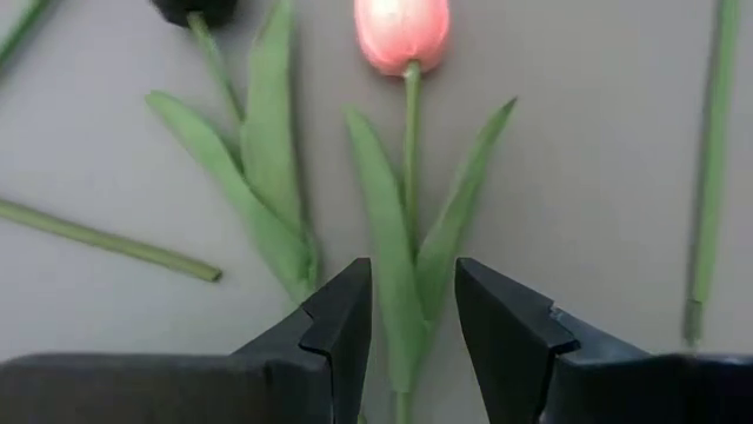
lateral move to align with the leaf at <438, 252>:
Right by 0.010 m
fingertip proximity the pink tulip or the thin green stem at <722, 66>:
The pink tulip
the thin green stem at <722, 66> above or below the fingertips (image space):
Above
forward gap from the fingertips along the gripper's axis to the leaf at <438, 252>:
0.021 m
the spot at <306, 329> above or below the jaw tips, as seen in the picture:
Below
